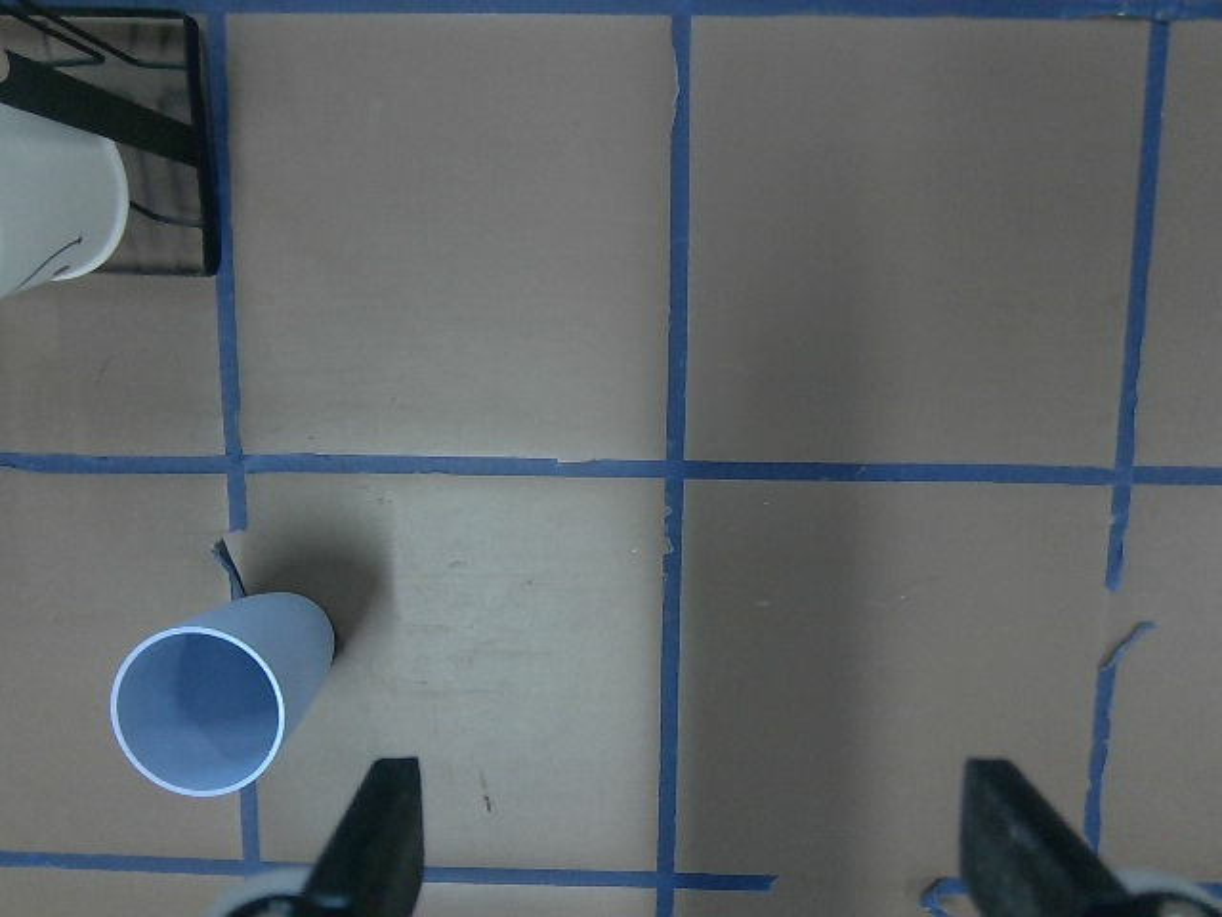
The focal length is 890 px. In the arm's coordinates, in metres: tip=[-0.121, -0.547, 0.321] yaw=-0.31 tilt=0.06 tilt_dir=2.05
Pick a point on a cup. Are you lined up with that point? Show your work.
Cup: at (210, 696)
Where the gripper would land: (667, 523)
Gap right in the picture ≈ -0.238 m
Gap up in the picture ≈ -0.080 m
Picture right, in the arm's axes = (cos(yaw), sin(yaw)) = (cos(-0.31), sin(-0.31)) = (0.952, -0.305)
Picture up, in the arm's axes = (-sin(yaw), cos(yaw)) = (0.305, 0.952)
Move = gap right × picture right + gap up × picture up = -0.238 × (0.952, -0.305) + (-0.080) × (0.305, 0.952) = (-0.251, -0.004) m
Target = tip + move = (-0.121, -0.547) + (-0.251, -0.004) = (-0.372, -0.551) m
Length of the move = √((-0.251)² + (-0.004)²) = 0.251 m
Lined up (within 0.02 m)? 0.251 ≥ 0.02, so no
